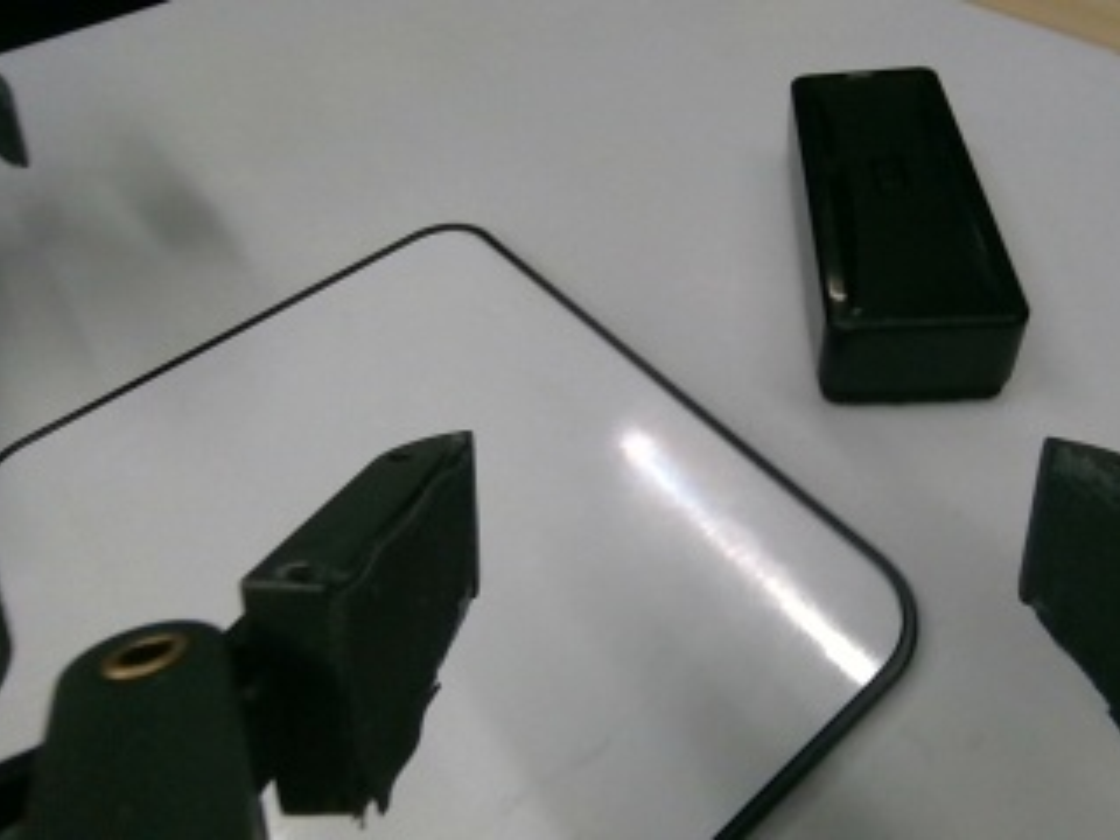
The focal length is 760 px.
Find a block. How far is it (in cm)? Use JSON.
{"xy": [901, 225], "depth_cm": 20.0}
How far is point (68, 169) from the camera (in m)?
0.32
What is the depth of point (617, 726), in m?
0.15
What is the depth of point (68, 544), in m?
0.19
